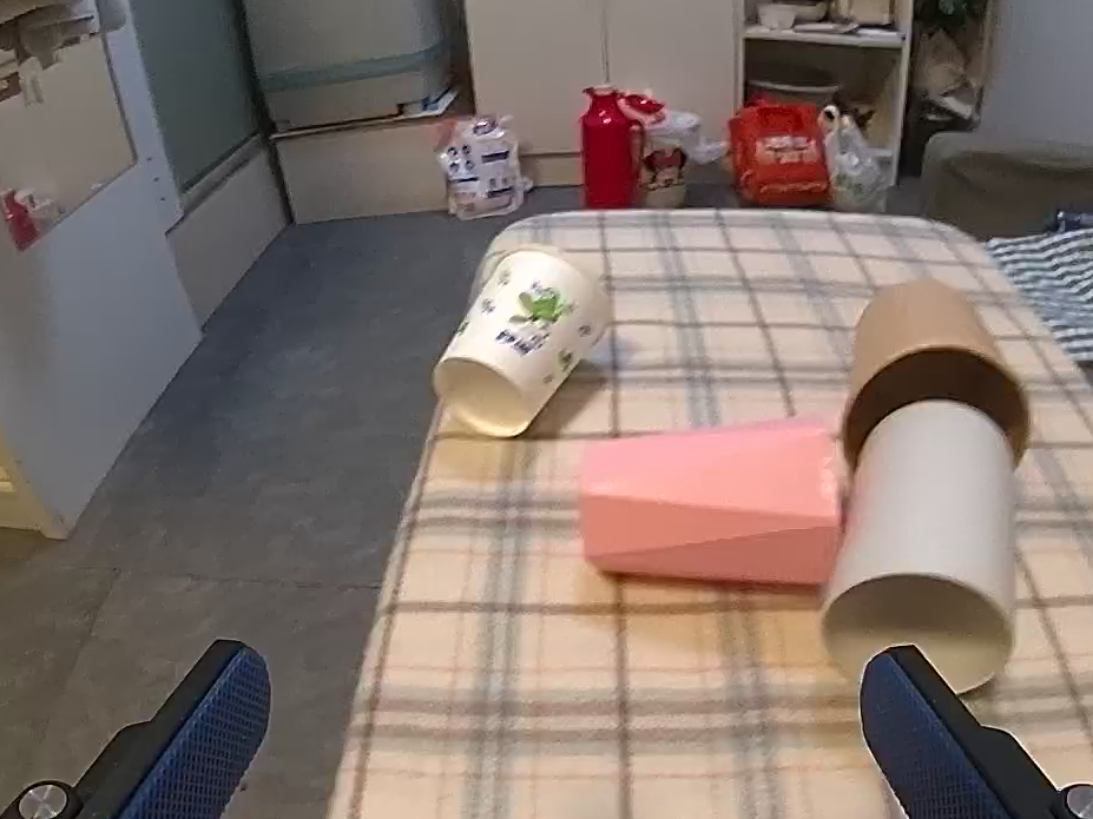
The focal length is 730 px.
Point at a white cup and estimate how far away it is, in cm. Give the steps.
Position in the image: (540, 310)
Opposite edges: (466, 424), (571, 262)
Apparent span = √((571 − 466)² + (424 − 262)²) = 193 px
True span ≈ 9.9 cm
Distance = focal length × true span / apparent span = 730 × 9.9 / 193 = 37.4 cm
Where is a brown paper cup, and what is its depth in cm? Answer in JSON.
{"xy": [920, 347], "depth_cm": 26.6}
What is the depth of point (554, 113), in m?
1.78
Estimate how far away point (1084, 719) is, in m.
0.22
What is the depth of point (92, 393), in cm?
110.8
